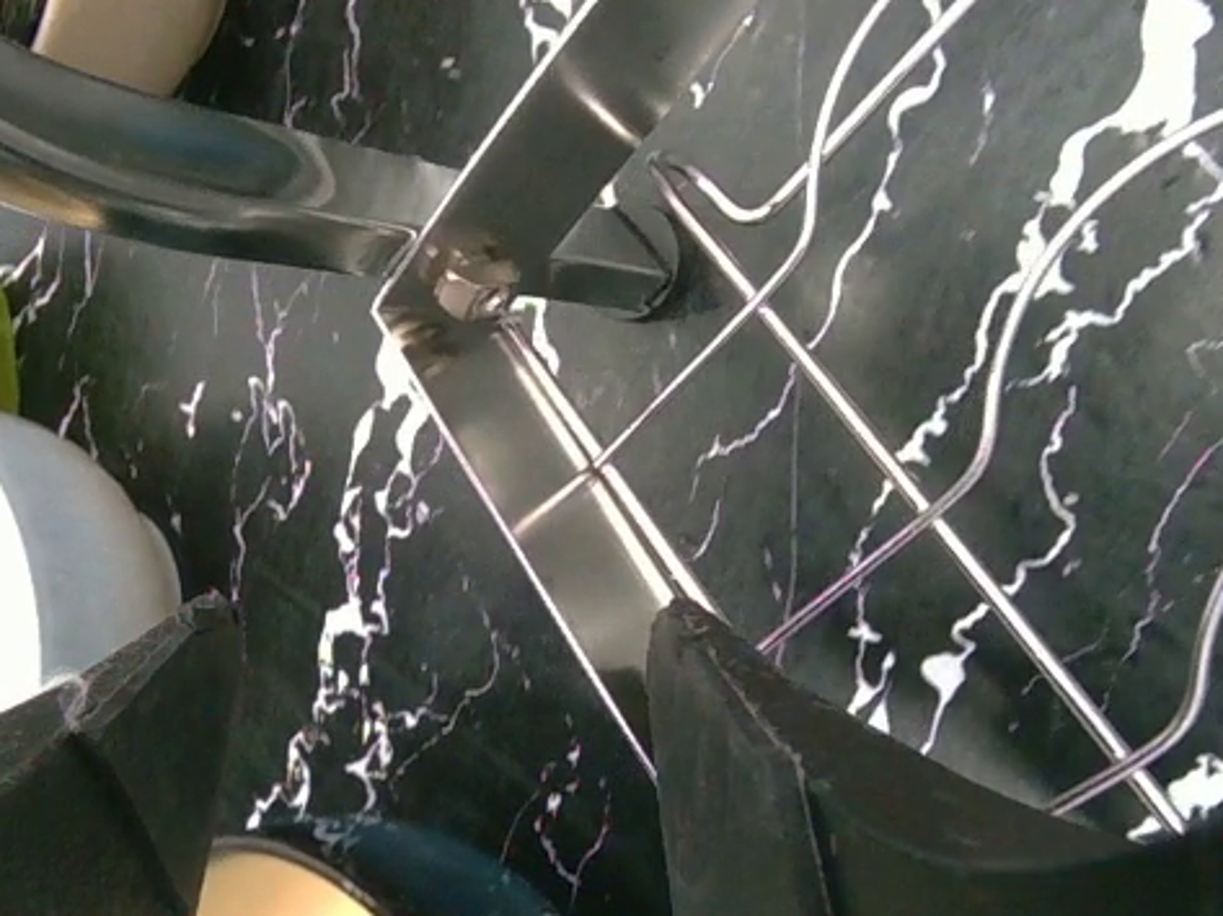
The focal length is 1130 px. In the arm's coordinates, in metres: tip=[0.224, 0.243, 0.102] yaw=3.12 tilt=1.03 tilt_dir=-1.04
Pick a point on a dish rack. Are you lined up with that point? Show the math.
Dish rack: at (541, 464)
Going straight down, the gripper lands at: (747, 561)
Error right in the picture: about -0.044 m
Error up in the picture: about 0.018 m
Picture right, in the arm's axes = (cos(yaw), sin(yaw)) = (cos(3.12), sin(3.12)) = (-1.000, 0.022)
Picture up, in the arm's axes = (-sin(yaw), cos(yaw)) = (-0.022, -1.000)
Move = error right * picture right + error up * picture up = -0.044 * (-1.000, 0.022) + 0.018 * (-0.022, -1.000) = (0.044, -0.019) m
Target = tip + move = (0.224, 0.243) + (0.044, -0.019) = (0.268, 0.224) m
Length of the move = sqrt(0.044^2 + (-0.019)^2) = 0.048 m
Lined up (within 0.02 m)? 0.048 >= 0.02, so no
